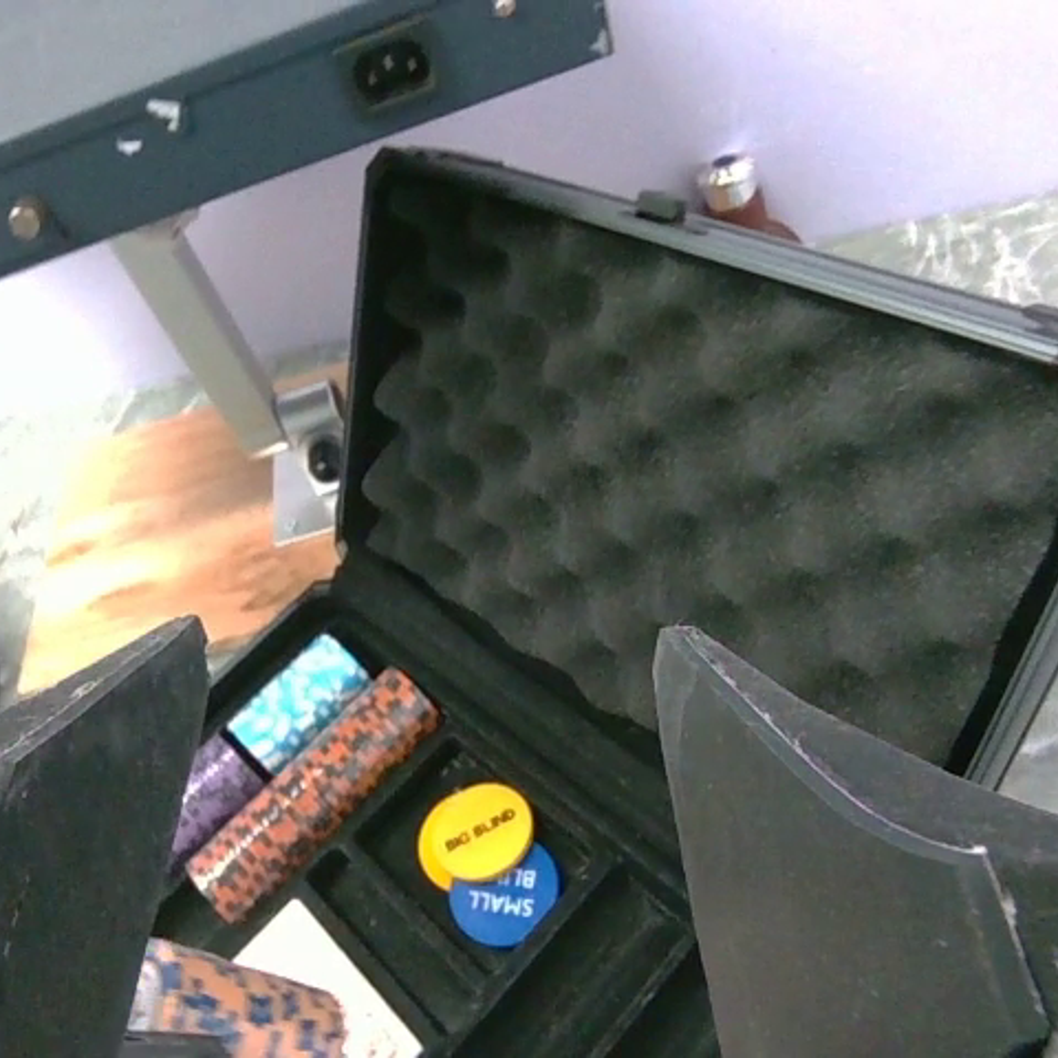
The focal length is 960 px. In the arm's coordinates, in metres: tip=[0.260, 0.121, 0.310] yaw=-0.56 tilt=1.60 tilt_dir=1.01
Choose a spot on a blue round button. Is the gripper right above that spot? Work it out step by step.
Blue round button: pixel (501, 909)
Going straight down, the gripper lands: below the image
Offset right in the image ≈ -0.069 m
Offset up in the image ≈ 0.063 m
Image right, in the arm's axes = (cos(yaw), sin(yaw)) = (cos(-0.56), sin(-0.56)) = (0.847, -0.531)
Image up, in the arm's axes = (-sin(yaw), cos(yaw)) = (0.531, 0.847)
Move = offset right × image right + offset up × image up = -0.069 × (0.847, -0.531) + 0.063 × (0.531, 0.847) = (-0.025, 0.090) m
New position = tip + move = (0.260, 0.121) + (-0.025, 0.090) = (0.235, 0.211) m
Distance to move = √((-0.025)² + 0.090²) = 0.093 m
Lined up (within 0.02 m)? 0.093 ≥ 0.02, so no
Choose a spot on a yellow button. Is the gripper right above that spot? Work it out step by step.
Yellow button: pixel (481, 825)
Going straight down, the gripper lands: below the image
Offset right in the image ≈ -0.077 m
Offset up in the image ≈ 0.100 m
Image right, in the arm's axes = (cos(yaw), sin(yaw)) = (cos(-0.56), sin(-0.56)) = (0.847, -0.531)
Image up, in the arm's axes = (-sin(yaw), cos(yaw)) = (0.531, 0.847)
Move = offset right × image right + offset up × image up = -0.077 × (0.847, -0.531) + 0.100 × (0.531, 0.847) = (-0.012, 0.126) m
New position = tip + move = (0.260, 0.121) + (-0.012, 0.126) = (0.248, 0.247) m
Distance to move = √((-0.012)² + 0.126²) = 0.127 m
Lined up (within 0.02 m)? 0.127 ≥ 0.02, so no
